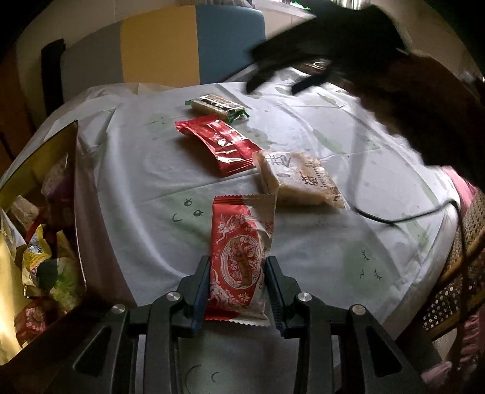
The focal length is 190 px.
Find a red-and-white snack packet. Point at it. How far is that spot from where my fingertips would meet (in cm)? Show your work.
Where the fingertips would meet: pixel (237, 260), depth ≈ 13.1 cm
Red-and-white snack packet: pixel (243, 220), depth ≈ 10.8 cm
Forward = object depth − fingertip depth = 10.8 − 13.1 = -2.3 cm
Right of the fingertips ≈ 0.3 cm
Down from the fingertips ≈ -3.0 cm
Total distance = √(forward² + right² + down²) = √((-2.3)² + 0.3² + (-3.0)²) = 3.8 cm
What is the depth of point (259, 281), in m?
0.097
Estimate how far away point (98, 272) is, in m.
0.074
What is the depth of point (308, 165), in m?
0.171
